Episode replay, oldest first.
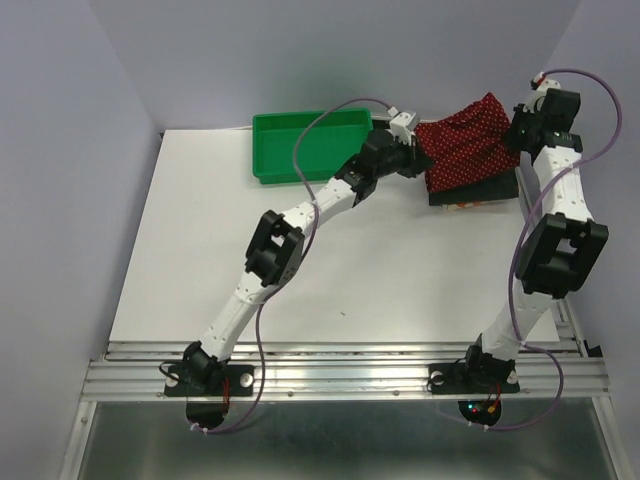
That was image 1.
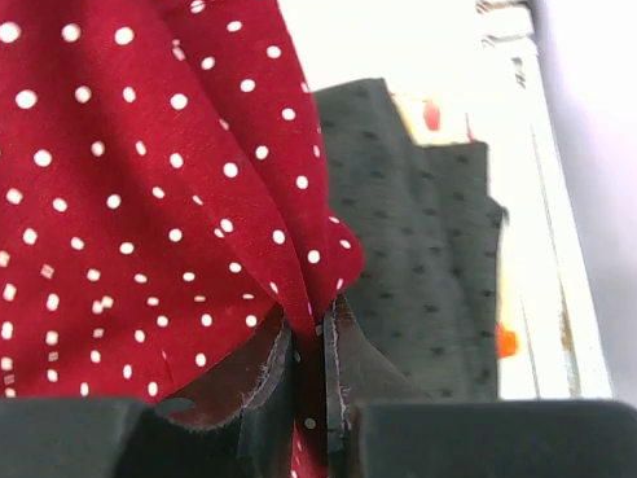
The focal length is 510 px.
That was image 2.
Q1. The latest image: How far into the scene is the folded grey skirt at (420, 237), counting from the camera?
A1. 29.2 cm.

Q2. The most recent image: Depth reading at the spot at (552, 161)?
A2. 38.9 cm.

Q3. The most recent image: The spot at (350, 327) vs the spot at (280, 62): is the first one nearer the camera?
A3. Yes.

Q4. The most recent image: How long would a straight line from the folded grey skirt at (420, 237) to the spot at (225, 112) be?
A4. 17.2 cm.

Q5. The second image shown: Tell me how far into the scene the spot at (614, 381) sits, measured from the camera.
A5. 35.1 cm.

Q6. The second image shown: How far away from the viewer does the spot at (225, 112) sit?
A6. 14.7 cm.

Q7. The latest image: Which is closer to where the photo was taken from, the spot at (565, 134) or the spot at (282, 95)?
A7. The spot at (282, 95).

